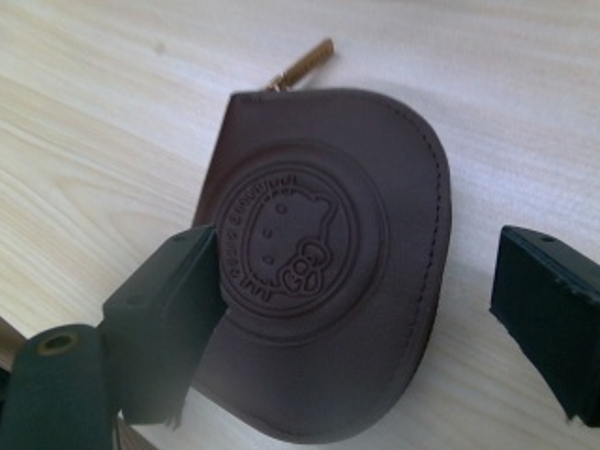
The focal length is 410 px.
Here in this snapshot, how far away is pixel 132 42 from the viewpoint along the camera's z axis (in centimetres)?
20.1

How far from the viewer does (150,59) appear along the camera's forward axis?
7.69 inches

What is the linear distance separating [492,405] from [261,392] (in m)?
0.07

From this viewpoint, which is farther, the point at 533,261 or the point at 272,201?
the point at 272,201

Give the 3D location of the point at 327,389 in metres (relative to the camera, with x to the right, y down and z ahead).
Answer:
(0.008, 0.047, 0.115)

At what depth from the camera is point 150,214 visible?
18.2cm

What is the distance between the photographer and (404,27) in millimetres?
151

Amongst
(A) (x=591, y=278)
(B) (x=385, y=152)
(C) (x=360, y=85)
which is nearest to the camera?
(A) (x=591, y=278)

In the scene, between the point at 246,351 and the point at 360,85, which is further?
the point at 360,85

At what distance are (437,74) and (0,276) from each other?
8.86 inches

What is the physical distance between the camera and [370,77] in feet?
0.50

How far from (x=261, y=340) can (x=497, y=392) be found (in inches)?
2.98

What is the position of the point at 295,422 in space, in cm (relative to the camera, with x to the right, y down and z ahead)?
(-0.1, 5.7, 11.7)

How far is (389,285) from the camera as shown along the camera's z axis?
0.12 m

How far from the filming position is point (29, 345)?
0.215ft

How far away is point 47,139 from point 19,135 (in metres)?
0.02

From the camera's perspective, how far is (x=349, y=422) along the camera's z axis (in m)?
0.11
